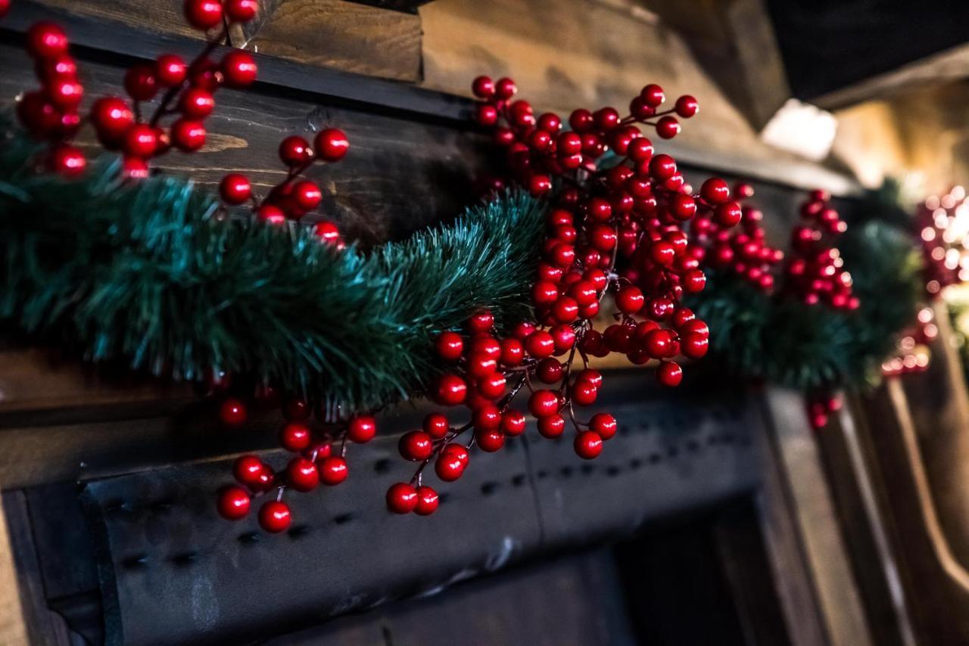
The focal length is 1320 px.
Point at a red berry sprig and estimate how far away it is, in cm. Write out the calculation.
Location: (819, 258)
Edge pixels: (812, 191), (824, 302)
Span in pixels = √((824 - 812)² + (302 - 191)²) = 112 px
True span ≈ 12.0 cm
Distance from the camera = focal length · true span / span in pixels = 1320 · 12.0 / 112 = 141.4 cm
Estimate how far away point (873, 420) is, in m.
1.730
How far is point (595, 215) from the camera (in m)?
1.117
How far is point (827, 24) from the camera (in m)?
1.571
